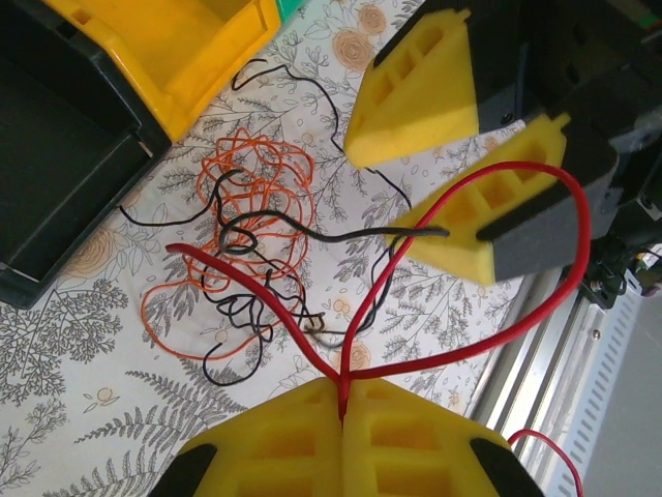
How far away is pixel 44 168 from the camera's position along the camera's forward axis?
0.237 meters

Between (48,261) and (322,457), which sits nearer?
(322,457)

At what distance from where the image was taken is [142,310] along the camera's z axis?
0.809ft

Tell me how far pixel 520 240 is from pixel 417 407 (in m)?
0.065

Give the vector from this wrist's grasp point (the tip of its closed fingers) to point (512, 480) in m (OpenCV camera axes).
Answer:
(0.022, -0.003, -0.040)

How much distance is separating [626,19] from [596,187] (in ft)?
0.156

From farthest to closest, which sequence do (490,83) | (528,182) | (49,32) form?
1. (49,32)
2. (490,83)
3. (528,182)

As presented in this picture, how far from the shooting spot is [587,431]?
388 millimetres

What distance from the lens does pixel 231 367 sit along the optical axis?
266mm

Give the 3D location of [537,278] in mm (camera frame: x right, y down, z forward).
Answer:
(198, 28, 392)

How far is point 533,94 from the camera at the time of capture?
0.513ft

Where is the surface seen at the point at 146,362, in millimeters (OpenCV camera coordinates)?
(-116, 70, 246)

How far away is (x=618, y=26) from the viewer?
0.106 m

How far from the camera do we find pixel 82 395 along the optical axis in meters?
0.230

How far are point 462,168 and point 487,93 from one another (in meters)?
0.226

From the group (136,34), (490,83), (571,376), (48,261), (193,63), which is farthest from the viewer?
(571,376)

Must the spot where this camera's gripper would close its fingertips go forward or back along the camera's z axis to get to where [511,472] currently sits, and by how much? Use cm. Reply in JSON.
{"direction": "back", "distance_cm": 3.8}

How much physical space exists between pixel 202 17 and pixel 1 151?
0.521 feet

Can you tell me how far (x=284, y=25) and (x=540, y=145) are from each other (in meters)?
0.276

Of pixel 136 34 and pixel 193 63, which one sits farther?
pixel 136 34

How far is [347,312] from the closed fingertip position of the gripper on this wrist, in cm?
21.2

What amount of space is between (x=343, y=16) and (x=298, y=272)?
0.743 ft

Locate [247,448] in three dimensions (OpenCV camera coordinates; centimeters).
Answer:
(-1.4, 3.2, 6.4)

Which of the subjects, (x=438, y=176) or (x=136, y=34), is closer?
(x=136, y=34)

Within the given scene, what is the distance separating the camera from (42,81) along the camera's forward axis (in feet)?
0.778

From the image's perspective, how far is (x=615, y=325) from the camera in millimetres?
428

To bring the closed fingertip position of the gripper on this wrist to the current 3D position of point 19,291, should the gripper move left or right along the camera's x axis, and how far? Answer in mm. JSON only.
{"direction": "left", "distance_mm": 156}
